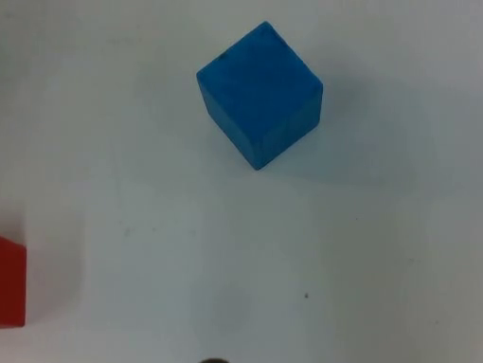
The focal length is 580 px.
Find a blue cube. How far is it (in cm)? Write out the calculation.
Location: (259, 94)
Endpoints: (227, 48), (297, 140)
Apparent size = √((297 − 227)² + (140 − 48)²) = 116 px
Physical size ≈ 6.7 cm
Depth = focal length × physical size ÷ apparent size = 580 × 6.7 ÷ 116 = 33.5 cm
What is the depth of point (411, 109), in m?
0.355
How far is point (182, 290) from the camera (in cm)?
33.7
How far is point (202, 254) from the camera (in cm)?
34.1
